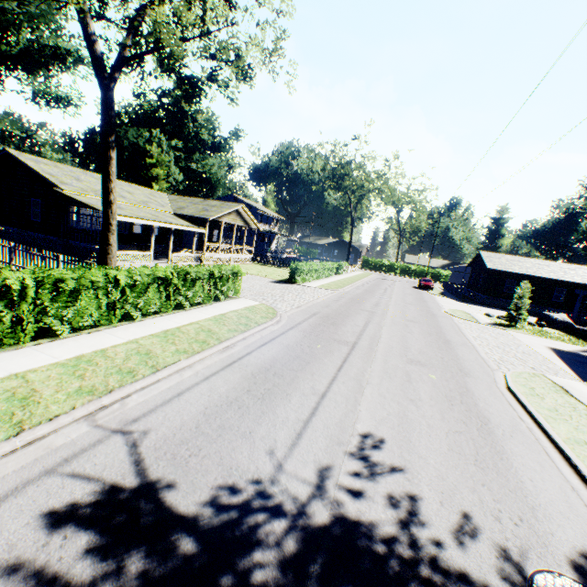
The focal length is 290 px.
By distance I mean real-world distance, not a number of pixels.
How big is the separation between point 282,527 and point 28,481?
10.9 feet

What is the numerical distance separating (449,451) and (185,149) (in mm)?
66843

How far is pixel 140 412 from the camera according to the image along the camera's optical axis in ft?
18.2

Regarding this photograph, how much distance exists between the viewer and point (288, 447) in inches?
207

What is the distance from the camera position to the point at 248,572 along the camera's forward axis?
126 inches

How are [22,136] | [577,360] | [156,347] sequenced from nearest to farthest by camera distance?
[156,347], [577,360], [22,136]

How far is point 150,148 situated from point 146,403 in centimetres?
5518

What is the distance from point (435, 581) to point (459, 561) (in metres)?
0.54

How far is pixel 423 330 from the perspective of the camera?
16.2 meters

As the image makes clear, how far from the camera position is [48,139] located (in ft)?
235

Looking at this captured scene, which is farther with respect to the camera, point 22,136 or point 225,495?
point 22,136

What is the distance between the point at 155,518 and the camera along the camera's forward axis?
11.8 feet

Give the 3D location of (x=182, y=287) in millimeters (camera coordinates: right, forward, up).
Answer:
(-4544, 11969, 243)

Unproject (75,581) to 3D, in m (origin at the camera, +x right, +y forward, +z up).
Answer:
(-2.13, 2.87, -2.81)

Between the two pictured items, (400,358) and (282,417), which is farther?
(400,358)

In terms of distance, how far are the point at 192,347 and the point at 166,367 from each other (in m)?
1.46

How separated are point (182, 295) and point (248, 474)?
10159 mm

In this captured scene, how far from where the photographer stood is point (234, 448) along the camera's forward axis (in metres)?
4.98

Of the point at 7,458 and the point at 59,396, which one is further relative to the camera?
the point at 59,396

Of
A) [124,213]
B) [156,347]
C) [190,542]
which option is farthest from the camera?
[124,213]

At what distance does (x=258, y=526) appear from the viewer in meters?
3.72

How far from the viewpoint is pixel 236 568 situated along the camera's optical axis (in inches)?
127

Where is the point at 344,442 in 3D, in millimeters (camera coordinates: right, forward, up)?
(977, 5633, -2860)
